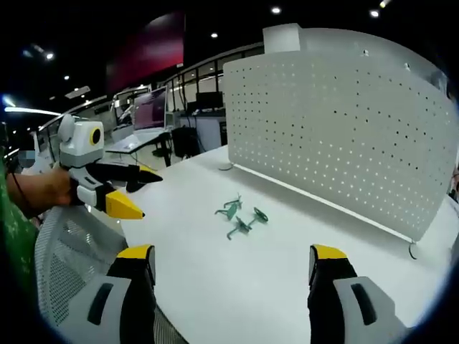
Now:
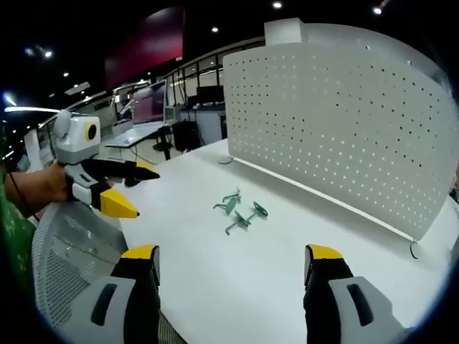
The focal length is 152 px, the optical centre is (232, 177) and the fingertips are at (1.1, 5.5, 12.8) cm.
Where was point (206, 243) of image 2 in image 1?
[207, 247]
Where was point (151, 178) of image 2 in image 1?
[155, 181]
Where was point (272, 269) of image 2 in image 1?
[274, 272]
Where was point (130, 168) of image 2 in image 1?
[134, 171]
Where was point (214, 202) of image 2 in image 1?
[215, 208]
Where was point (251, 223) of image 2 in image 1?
[252, 228]
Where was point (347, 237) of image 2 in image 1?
[346, 240]
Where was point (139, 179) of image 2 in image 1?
[142, 182]
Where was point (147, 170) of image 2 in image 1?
[150, 173]
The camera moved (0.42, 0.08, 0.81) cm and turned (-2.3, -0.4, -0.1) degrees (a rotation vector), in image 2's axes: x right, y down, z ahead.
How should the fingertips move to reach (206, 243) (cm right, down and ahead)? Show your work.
In image 1: (207, 247)
Lens distortion: small
Without the rotation = (207, 247) rotated by (2.3, 0.4, 0.1) degrees = (208, 240)
Shift in y = 240 - 243 = -3 px, too small to triangulate
Estimated depth ~ 25.5 cm
Right of the camera ~ -4.7 cm
Down from the camera ~ 12.0 cm
Offset = (right, down, depth) - fingertips = (-4.7, 12.0, 25.5) - (1.1, 5.5, 12.8) = (-5.8, 6.5, 12.7) cm
Is that point where the fingertips would close? no
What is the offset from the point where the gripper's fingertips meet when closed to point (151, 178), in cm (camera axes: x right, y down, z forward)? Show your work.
In image 1: (155, 181)
Lens distortion: small
Without the rotation = (155, 181) rotated by (2.3, 0.4, 0.1) degrees = (156, 175)
Shift in x = 156 - 151 = 5 px, too small to triangulate
Estimated depth ~ 23.8 cm
Right of the camera ~ -14.0 cm
Down from the camera ~ 0.1 cm
Offset = (right, down, depth) - fingertips = (-14.0, 0.1, 23.8) - (1.1, 5.5, 12.8) = (-15.1, -5.4, 11.0) cm
Is that point where the fingertips would close? no
